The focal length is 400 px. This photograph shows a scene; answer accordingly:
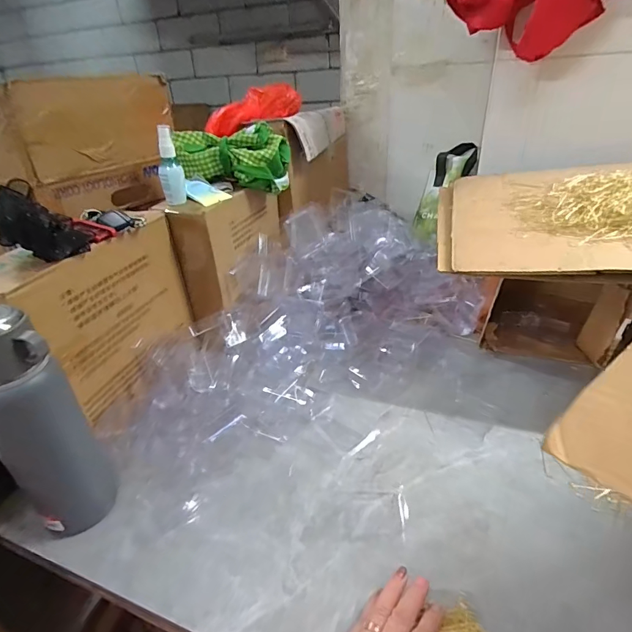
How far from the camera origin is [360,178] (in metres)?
1.157

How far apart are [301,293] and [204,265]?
7.12 inches

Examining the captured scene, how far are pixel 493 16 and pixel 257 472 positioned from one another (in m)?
0.838

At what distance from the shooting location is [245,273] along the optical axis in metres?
0.782

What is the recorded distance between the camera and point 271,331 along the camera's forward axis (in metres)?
0.674

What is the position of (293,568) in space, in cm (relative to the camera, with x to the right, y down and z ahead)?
(-2.3, 26.7, 42.2)

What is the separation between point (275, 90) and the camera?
839mm

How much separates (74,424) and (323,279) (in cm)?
47.1

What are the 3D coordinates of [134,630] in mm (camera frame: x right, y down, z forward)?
(-311, 539, 683)

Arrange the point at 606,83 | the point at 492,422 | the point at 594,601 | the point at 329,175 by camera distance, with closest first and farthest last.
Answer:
the point at 594,601, the point at 492,422, the point at 606,83, the point at 329,175

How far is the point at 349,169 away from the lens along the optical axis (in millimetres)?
1158

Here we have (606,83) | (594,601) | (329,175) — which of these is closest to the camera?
(594,601)

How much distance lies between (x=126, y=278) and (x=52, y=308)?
13.0 centimetres

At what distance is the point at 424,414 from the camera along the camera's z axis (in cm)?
60.8

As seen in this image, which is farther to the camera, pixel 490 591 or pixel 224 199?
pixel 224 199

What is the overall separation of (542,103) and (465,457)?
0.750 meters

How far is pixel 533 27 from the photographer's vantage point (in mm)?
667

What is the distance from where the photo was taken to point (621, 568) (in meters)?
0.404

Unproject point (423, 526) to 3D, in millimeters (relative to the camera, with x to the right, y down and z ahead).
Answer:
(123, 241, 456)

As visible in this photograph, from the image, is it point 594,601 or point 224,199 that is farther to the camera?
point 224,199

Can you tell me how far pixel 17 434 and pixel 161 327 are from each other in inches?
11.22

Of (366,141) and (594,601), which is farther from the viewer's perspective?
(366,141)

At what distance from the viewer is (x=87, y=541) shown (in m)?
0.469
